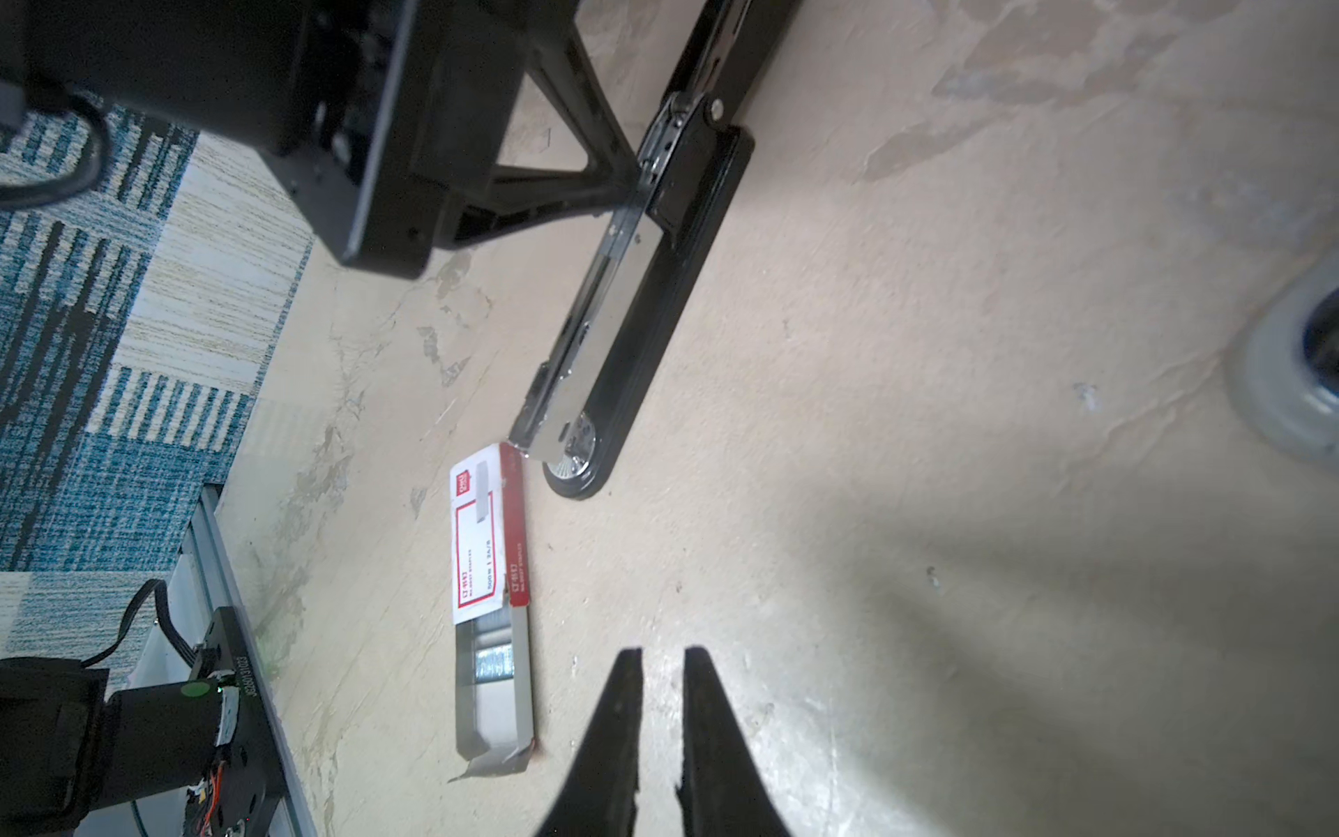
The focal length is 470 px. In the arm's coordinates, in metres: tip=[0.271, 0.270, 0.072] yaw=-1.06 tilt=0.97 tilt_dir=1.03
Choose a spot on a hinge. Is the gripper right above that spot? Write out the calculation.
Hinge: pixel (715, 111)
Where the gripper would land: (770, 650)
Error right in the image ≈ 0.005 m (measured parallel to the ground, though from here the point appears left of the landing spot)
Error up in the image ≈ 0.168 m
Image right, in the arm's axes = (cos(yaw), sin(yaw)) = (cos(-1.06), sin(-1.06)) = (0.489, -0.872)
Image up, in the arm's axes = (-sin(yaw), cos(yaw)) = (0.872, 0.489)
Move = error right · image right + error up · image up = 0.005 · (0.489, -0.872) + 0.168 · (0.872, 0.489) = (0.149, 0.078) m
Goal = tip + move = (0.271, 0.270) + (0.149, 0.078) = (0.420, 0.348) m
Length of the move = √(0.149² + 0.078²) = 0.168 m
Lined up (within 0.02 m)? 0.168 ≥ 0.02, so no
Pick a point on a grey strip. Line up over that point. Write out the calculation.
Grey strip: pixel (494, 663)
Where the gripper would land: (770, 650)
Error right in the image ≈ -0.119 m
Error up in the image ≈ -0.012 m
Image right, in the arm's axes = (cos(yaw), sin(yaw)) = (cos(-1.06), sin(-1.06)) = (0.489, -0.872)
Image up, in the arm's axes = (-sin(yaw), cos(yaw)) = (0.872, 0.489)
Move = error right · image right + error up · image up = -0.119 · (0.489, -0.872) + (-0.012) · (0.872, 0.489) = (-0.069, 0.098) m
Goal = tip + move = (0.271, 0.270) + (-0.069, 0.098) = (0.202, 0.368) m
Length of the move = √((-0.069)² + 0.098²) = 0.120 m
Lined up before the move (within 0.02 m)? 0.120 ≥ 0.02, so no
